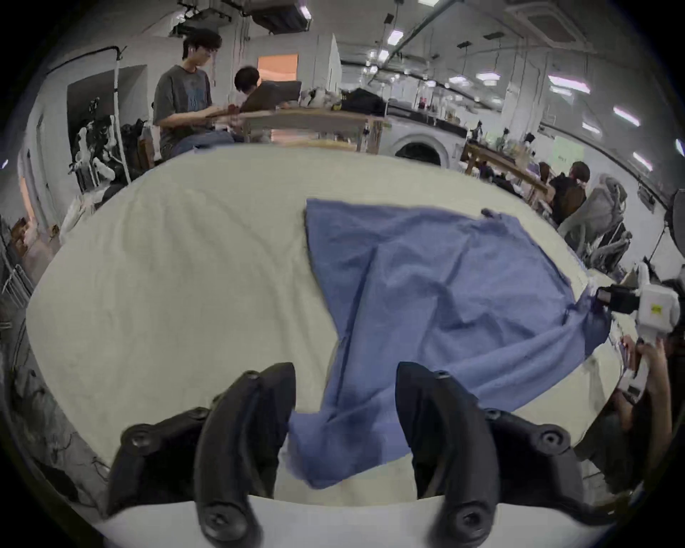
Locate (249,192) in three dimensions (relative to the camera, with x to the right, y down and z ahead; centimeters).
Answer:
(-20.2, -17.8, 38.7)

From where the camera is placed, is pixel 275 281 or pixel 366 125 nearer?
pixel 275 281

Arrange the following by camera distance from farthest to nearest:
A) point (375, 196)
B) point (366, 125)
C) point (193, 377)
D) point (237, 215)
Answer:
point (366, 125) > point (375, 196) > point (237, 215) > point (193, 377)

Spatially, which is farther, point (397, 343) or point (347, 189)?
point (347, 189)

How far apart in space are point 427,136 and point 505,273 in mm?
1158

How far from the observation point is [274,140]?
4.685 ft

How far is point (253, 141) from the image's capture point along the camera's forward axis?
47.76 inches

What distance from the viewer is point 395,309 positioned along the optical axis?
230 mm

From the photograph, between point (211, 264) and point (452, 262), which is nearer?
point (211, 264)

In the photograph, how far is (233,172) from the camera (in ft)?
1.580

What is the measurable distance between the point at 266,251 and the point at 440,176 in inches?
32.93

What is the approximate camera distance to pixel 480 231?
0.387 meters

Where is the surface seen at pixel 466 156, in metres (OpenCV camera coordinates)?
(0.886, -0.849, 1.124)

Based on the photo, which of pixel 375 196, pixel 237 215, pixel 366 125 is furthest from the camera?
pixel 366 125

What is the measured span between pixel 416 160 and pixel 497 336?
1.324 meters

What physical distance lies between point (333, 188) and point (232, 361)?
16.15 inches

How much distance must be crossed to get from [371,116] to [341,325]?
1135mm

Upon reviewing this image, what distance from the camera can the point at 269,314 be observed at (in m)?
0.201

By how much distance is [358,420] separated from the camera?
0.480 ft

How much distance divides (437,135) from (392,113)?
1.053 ft

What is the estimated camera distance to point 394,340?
204 millimetres

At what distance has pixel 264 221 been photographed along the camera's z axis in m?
0.315

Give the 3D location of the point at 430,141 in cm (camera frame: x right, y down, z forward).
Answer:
(56.6, -85.8, 104.5)
